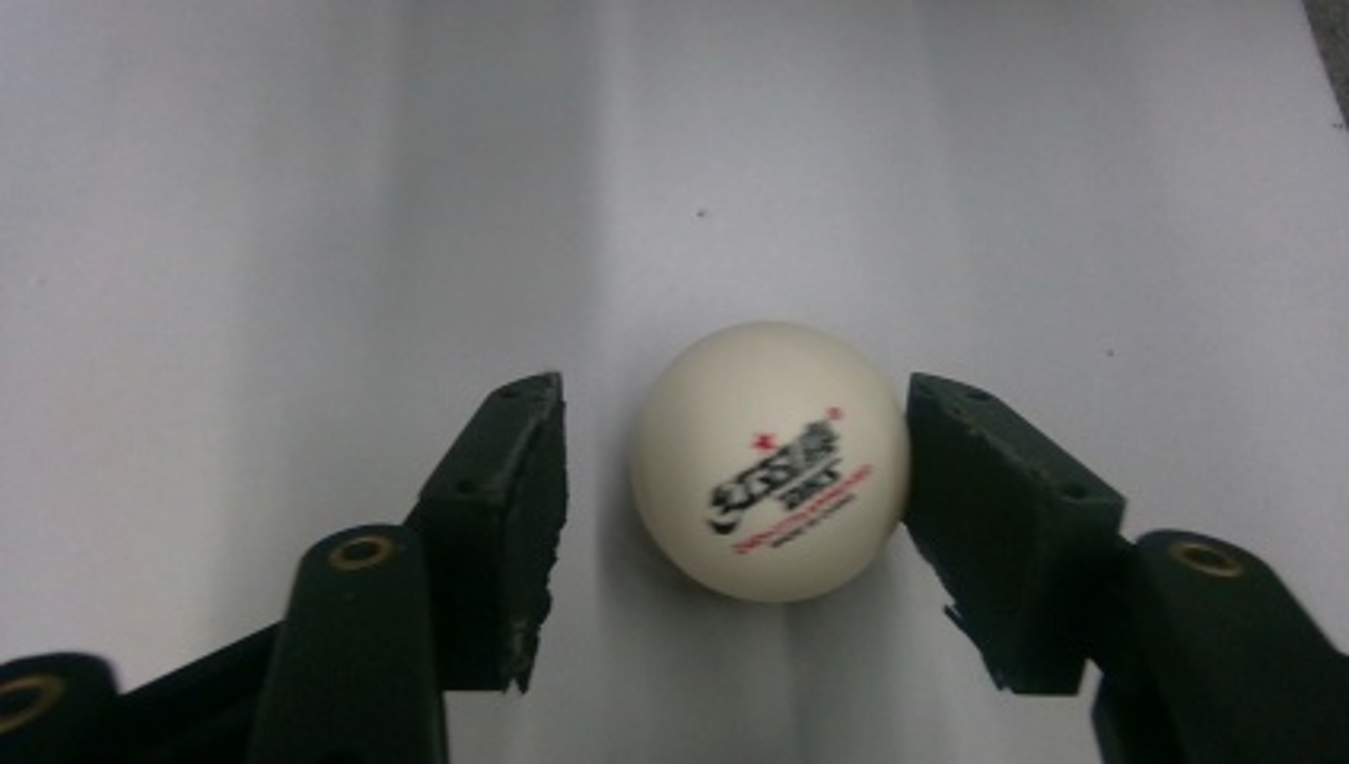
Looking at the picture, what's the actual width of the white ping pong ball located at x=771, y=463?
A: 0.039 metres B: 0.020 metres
A
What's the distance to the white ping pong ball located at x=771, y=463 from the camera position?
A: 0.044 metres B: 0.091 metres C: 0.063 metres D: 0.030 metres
B
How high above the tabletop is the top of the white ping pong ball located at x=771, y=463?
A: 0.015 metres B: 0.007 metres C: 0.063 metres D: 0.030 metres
D
